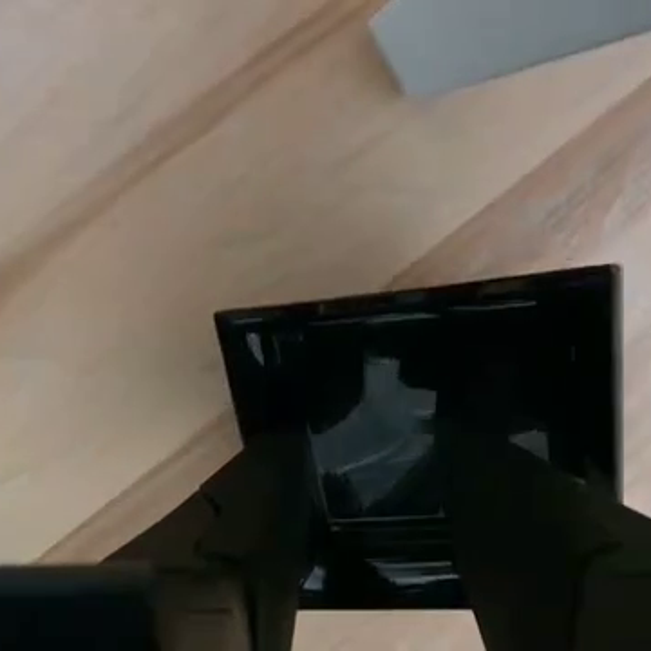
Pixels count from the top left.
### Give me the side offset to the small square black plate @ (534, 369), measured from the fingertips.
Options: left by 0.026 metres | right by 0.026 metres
right by 0.026 metres

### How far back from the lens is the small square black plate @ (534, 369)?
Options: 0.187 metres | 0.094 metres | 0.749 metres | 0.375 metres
0.094 metres

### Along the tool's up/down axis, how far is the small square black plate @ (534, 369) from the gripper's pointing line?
up by 0.018 metres

